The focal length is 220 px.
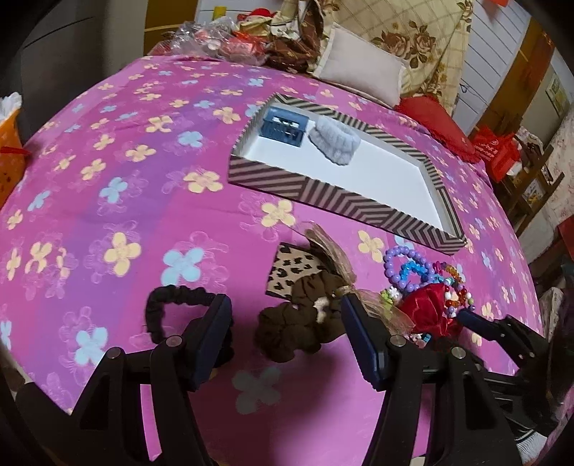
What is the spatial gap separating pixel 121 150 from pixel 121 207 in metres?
0.115

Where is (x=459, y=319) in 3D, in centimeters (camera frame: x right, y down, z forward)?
(18.0, 8.2, 16.9)

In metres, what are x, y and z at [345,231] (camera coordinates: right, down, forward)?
(0.063, -0.011, 0.235)

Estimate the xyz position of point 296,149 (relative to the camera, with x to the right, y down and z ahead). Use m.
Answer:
(0.013, -0.131, 0.296)

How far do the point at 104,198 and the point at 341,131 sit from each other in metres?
0.309

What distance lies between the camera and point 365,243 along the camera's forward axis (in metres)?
0.233

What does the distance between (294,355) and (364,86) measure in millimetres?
983

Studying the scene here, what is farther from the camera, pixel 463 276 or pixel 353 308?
pixel 463 276

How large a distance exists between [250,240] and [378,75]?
0.979 m

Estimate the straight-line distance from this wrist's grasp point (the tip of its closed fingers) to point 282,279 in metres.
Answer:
0.050

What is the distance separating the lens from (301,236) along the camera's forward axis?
216 mm

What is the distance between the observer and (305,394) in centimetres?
13.6

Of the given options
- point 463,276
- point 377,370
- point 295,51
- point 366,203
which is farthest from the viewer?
point 295,51

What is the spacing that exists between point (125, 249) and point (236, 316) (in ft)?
0.387

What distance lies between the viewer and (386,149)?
377 mm

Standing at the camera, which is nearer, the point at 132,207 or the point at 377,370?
the point at 377,370

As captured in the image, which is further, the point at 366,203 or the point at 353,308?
the point at 366,203

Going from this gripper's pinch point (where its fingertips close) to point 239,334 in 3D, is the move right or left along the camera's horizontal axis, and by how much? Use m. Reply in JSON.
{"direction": "left", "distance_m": 0.036}

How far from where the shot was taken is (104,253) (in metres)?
0.151

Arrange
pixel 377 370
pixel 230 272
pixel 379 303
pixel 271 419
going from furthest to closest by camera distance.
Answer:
pixel 230 272 → pixel 379 303 → pixel 271 419 → pixel 377 370

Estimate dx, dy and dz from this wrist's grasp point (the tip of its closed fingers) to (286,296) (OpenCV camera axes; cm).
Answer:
(-0.1, 1.0, 4.4)

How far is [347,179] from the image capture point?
0.287 metres

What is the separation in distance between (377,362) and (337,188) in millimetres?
173

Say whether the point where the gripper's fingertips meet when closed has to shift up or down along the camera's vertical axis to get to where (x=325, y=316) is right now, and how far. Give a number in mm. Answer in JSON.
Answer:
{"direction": "down", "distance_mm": 22}

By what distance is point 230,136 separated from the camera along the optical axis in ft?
0.925

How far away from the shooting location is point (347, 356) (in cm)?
16.1

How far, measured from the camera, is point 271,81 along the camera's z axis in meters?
0.469
